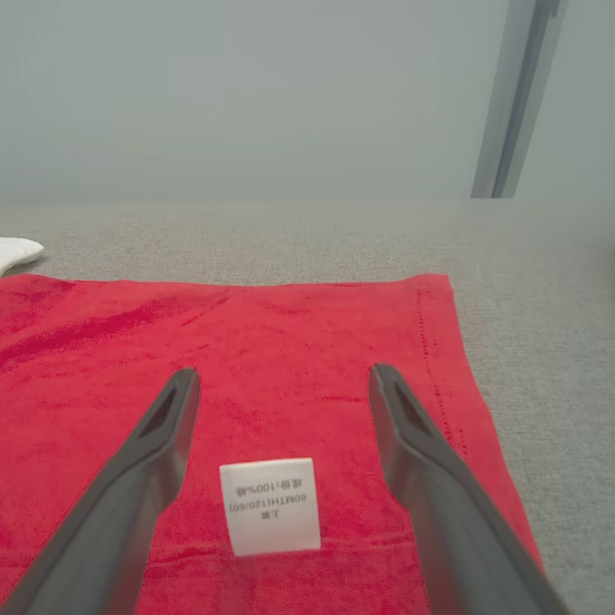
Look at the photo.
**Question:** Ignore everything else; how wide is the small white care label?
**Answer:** 2.6 cm or so.

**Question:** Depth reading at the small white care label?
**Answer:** Maybe 11.6 cm.

